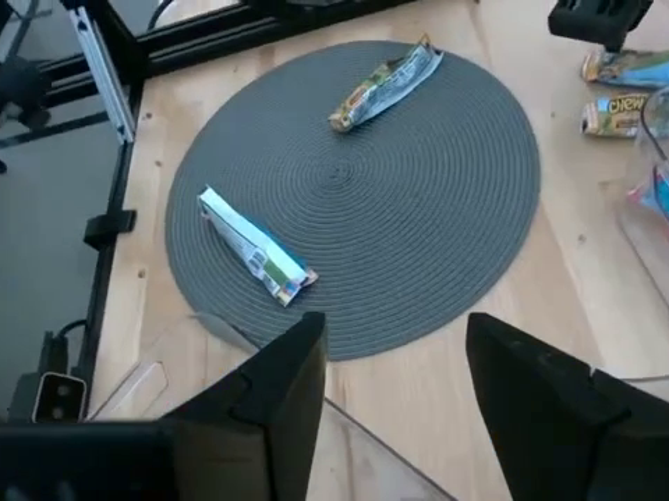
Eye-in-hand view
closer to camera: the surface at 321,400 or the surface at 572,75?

The surface at 321,400 is in front.

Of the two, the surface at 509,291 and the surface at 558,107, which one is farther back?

My answer is the surface at 558,107.

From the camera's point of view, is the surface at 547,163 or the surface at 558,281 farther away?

The surface at 547,163 is further away.

